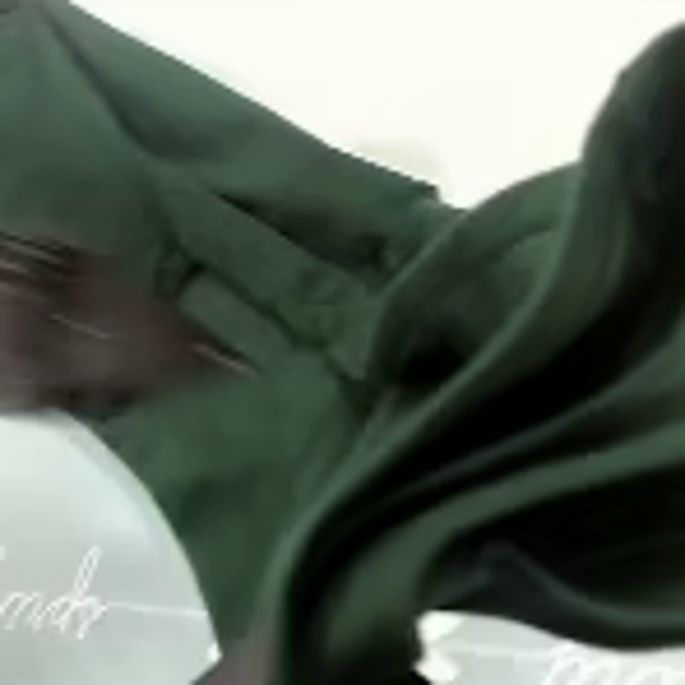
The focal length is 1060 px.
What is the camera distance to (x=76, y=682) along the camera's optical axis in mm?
510

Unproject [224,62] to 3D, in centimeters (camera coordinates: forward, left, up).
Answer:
(52.5, 5.7, 13.5)

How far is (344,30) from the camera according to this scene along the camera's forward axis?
497mm

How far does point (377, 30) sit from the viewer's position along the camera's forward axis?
489 mm

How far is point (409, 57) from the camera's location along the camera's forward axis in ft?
1.572

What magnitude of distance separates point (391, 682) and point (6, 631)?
43.1cm

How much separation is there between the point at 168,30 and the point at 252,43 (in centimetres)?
5.2

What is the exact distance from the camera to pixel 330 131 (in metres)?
0.490

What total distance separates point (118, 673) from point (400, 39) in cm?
32.3

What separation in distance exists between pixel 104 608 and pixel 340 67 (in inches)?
11.06

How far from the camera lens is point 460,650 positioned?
42.2cm

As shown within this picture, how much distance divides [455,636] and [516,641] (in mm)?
25

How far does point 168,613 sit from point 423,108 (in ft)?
0.845

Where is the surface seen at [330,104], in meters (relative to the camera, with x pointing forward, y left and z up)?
(0.493, 0.006, 0.108)

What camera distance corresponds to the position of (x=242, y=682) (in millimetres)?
154

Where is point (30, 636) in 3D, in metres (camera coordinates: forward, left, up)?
(0.528, 0.160, -0.151)

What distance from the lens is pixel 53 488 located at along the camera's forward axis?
1.765ft

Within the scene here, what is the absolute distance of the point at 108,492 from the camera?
52.1cm
